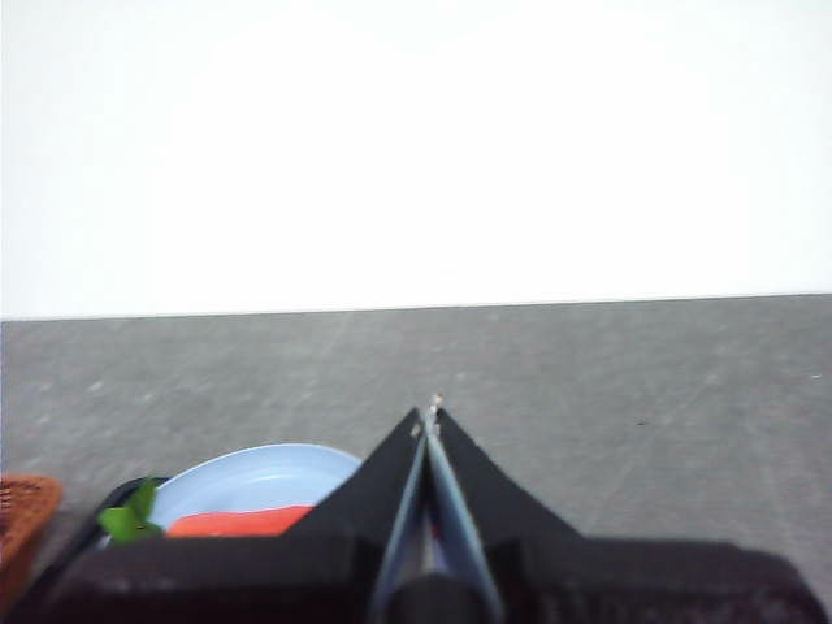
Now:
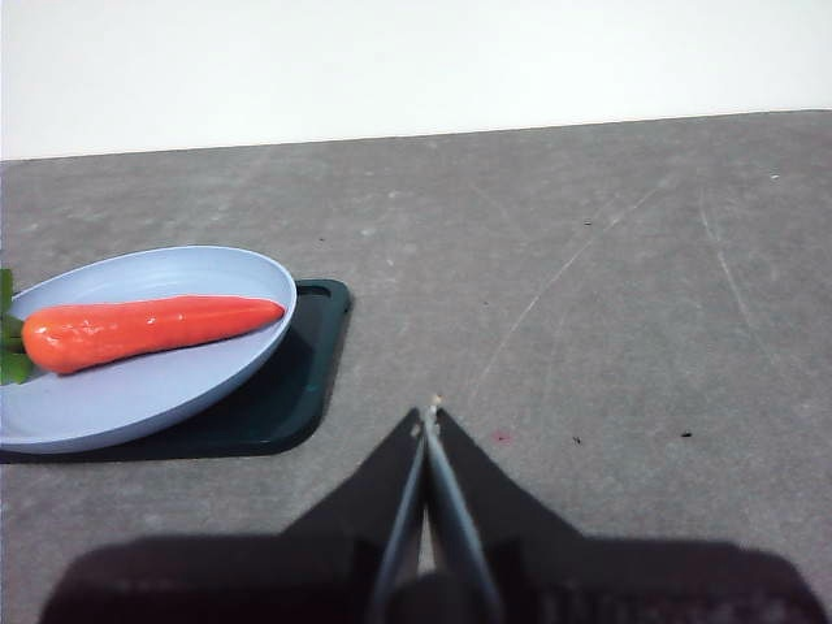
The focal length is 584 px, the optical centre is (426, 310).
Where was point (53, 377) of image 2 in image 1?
hidden
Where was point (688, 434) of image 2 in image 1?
out of view
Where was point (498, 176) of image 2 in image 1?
[555, 359]
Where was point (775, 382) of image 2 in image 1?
out of view
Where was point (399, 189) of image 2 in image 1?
[466, 369]
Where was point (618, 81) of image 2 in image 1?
[663, 265]
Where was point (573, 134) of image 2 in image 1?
[623, 312]
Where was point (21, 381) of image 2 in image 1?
hidden
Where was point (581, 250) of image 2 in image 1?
[636, 455]
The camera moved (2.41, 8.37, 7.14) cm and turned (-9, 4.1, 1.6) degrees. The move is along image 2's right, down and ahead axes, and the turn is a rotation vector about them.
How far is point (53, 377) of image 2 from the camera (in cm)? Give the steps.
Same point in image 1: hidden, so can't triangulate
Depth ~ 33.8 cm
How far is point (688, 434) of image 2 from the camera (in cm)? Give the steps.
Same point in image 1: out of view, so can't triangulate
Depth ~ 28.3 cm
